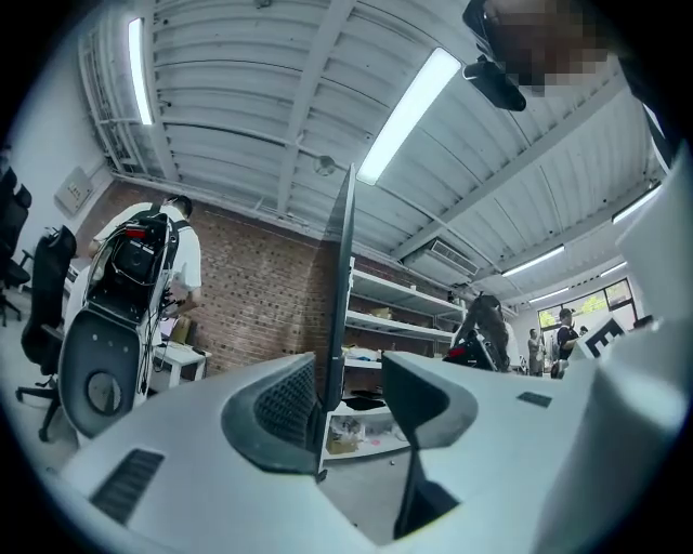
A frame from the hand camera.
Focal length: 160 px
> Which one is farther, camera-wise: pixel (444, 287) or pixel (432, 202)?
pixel (444, 287)
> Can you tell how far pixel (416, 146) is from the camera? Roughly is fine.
~1.3 m
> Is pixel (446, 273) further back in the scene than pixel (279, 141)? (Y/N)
Y
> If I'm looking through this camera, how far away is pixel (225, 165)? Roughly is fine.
~1.6 m
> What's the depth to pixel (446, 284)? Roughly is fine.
~3.0 m
